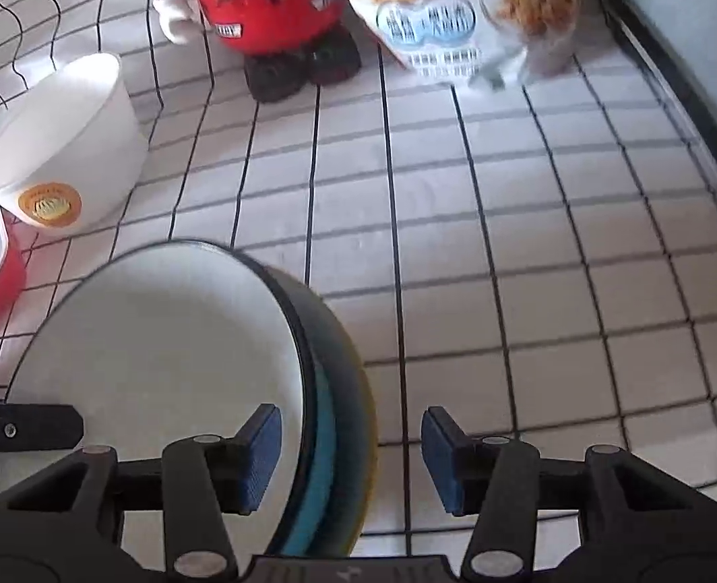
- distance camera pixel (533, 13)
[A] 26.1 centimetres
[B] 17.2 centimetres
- [A] 26.1 centimetres
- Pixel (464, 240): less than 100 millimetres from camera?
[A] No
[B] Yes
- [A] No
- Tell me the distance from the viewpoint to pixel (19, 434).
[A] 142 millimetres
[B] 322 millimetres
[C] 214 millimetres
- [A] 142 millimetres
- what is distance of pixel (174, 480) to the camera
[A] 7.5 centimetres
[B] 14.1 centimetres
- [A] 7.5 centimetres
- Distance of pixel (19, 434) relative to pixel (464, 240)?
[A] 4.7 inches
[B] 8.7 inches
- [B] 8.7 inches
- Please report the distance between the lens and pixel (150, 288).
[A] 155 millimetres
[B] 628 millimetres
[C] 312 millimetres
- [A] 155 millimetres
